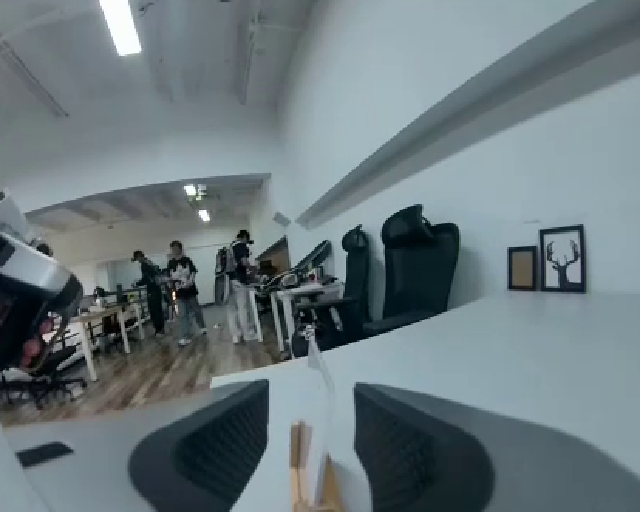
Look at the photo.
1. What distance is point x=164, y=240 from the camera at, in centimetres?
The camera is 433 cm from point x=164, y=240.
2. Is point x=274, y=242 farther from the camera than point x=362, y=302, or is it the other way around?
That would be point x=274, y=242.
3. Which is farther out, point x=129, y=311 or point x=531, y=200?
Farther: point x=129, y=311
